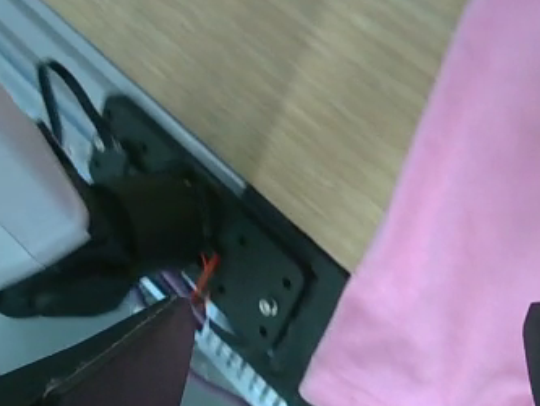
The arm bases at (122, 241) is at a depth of 14 in.
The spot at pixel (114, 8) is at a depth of 18 in.
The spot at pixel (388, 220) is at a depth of 13 in.
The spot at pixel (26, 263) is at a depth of 11 in.
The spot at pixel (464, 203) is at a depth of 11 in.
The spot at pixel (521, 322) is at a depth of 11 in.
